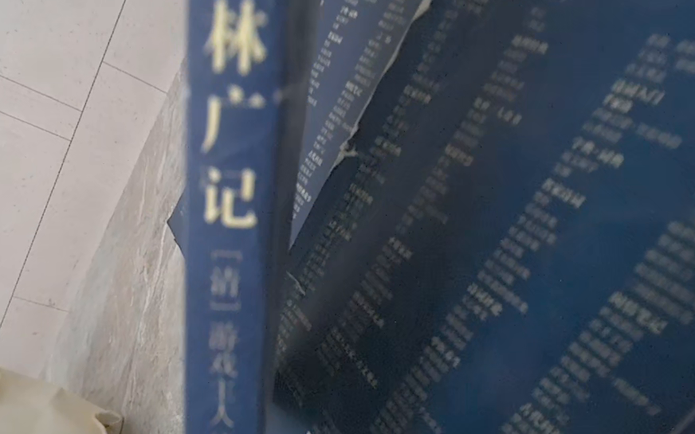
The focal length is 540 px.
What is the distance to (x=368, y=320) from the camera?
0.174 metres

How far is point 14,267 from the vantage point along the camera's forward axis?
613 mm

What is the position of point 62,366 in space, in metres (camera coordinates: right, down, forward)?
(-0.350, 0.172, 0.591)

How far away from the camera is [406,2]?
0.204 metres

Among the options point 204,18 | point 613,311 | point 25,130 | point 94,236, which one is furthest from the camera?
point 94,236

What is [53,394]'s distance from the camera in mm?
361

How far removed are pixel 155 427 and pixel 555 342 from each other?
31.7 cm

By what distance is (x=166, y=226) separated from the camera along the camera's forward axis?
1.504 feet

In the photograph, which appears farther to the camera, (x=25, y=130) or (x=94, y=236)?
(x=94, y=236)

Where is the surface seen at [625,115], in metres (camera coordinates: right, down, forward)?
(0.057, -0.020, 0.134)

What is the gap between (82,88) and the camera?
0.554m

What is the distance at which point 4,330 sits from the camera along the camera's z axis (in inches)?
25.49

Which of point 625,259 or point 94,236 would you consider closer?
point 625,259

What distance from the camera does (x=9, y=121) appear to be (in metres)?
0.533

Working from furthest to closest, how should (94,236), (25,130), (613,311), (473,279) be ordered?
(94,236)
(25,130)
(473,279)
(613,311)

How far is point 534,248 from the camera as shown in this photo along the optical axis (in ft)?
0.461

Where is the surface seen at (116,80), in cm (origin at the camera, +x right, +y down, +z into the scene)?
(-26.1, -14.3, 56.8)

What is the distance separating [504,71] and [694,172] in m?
0.055

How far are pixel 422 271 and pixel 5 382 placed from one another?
342 mm

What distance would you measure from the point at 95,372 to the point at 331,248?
0.411 metres

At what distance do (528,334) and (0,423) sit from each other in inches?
13.27

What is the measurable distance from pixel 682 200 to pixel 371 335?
84 millimetres

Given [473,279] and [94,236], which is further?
[94,236]
